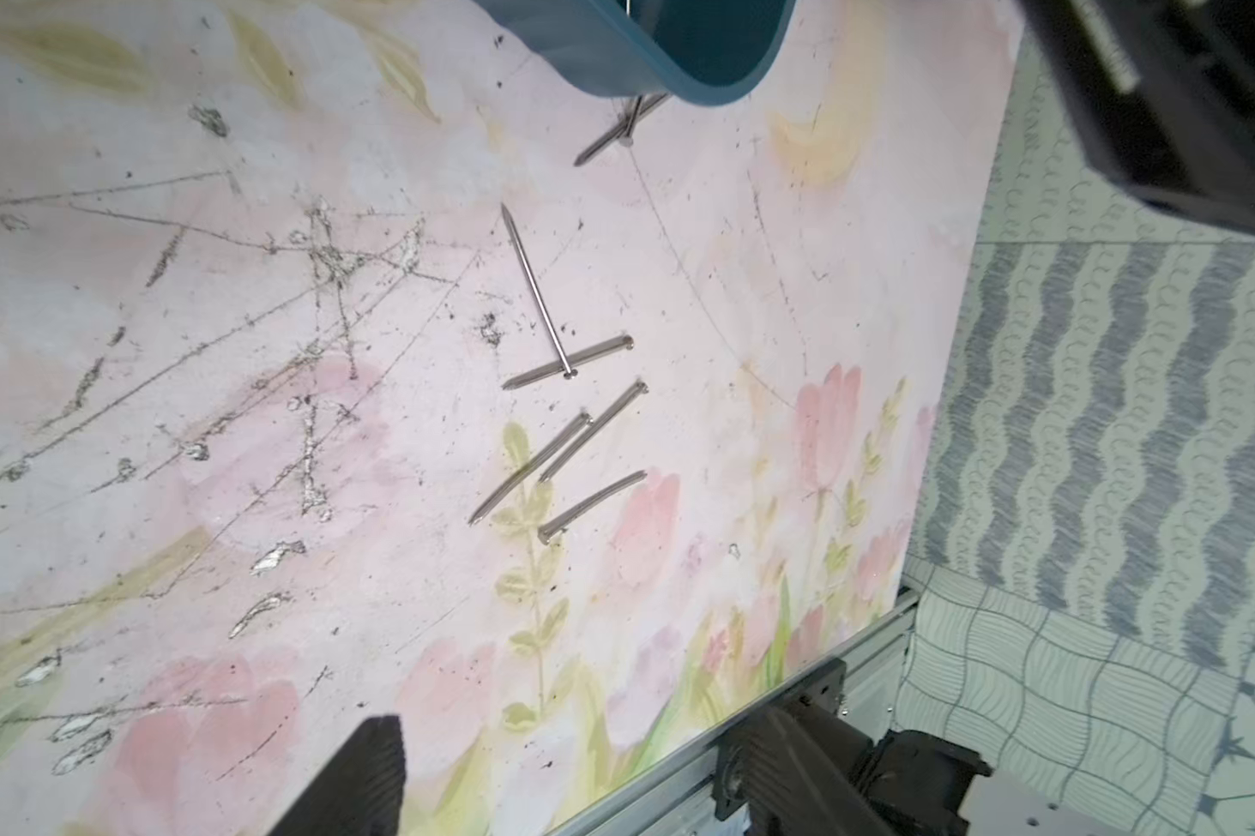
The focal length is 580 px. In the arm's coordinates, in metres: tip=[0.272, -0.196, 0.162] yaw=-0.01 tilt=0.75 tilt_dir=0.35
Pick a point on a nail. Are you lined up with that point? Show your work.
Nail: pixel (553, 528)
Where the gripper would land if lowered vertically: (299, 502)
Error right in the image ≈ 0.113 m
Error up in the image ≈ -0.042 m
Image right, in the arm's axes = (cos(yaw), sin(yaw)) = (cos(-0.01), sin(-0.01)) = (1.000, -0.010)
Image up, in the arm's axes = (-sin(yaw), cos(yaw)) = (0.010, 1.000)
Move = error right × image right + error up × image up = 0.113 × (1.000, -0.010) + (-0.042) × (0.010, 1.000) = (0.113, -0.043) m
New position = tip + move = (0.272, -0.196) + (0.113, -0.043) = (0.385, -0.239) m
Distance to move = √(0.113² + (-0.043)²) = 0.121 m
Lined up (within 0.02 m)? 0.121 ≥ 0.02, so no
